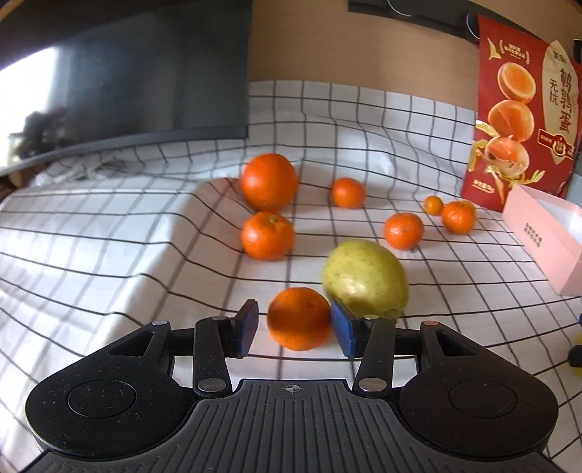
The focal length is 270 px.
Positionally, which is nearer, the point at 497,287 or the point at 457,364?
the point at 457,364

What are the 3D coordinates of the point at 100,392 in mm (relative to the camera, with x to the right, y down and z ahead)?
(-47, 38, 47)

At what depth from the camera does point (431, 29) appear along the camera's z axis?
0.316 meters

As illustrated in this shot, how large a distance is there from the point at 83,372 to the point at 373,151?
1.347 feet

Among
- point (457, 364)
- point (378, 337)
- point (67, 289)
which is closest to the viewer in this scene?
point (457, 364)

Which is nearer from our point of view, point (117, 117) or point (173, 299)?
point (173, 299)

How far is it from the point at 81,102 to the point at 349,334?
0.457 meters

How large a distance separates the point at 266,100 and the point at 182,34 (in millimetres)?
186

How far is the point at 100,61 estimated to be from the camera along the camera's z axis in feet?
0.836

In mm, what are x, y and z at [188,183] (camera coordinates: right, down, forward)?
(-118, -64, 294)

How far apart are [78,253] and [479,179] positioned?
57.8 centimetres

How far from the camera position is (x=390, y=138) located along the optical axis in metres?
0.401

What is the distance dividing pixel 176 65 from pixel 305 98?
0.219 metres

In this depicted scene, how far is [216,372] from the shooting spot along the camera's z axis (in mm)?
65

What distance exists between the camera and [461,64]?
13.42 inches

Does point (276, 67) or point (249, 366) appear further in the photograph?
point (276, 67)

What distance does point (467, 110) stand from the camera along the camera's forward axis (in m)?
0.381

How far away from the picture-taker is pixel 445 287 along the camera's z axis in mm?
224

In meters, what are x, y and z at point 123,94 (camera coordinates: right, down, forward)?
(-0.231, -0.199, 0.282)

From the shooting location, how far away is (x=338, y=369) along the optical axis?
0.159 m

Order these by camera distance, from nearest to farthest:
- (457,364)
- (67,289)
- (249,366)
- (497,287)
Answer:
1. (457,364)
2. (249,366)
3. (67,289)
4. (497,287)

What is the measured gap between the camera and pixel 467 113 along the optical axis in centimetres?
38.4

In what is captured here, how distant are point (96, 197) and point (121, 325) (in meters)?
0.211
